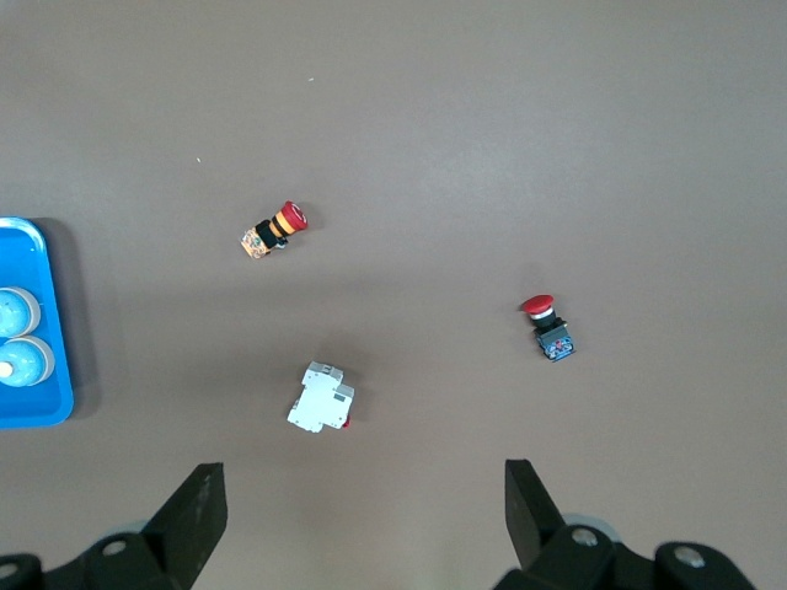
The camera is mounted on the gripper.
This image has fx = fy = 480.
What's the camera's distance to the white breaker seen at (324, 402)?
58.6 cm
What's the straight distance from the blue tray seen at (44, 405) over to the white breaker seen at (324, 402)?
37.0 cm
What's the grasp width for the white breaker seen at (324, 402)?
6.0 cm
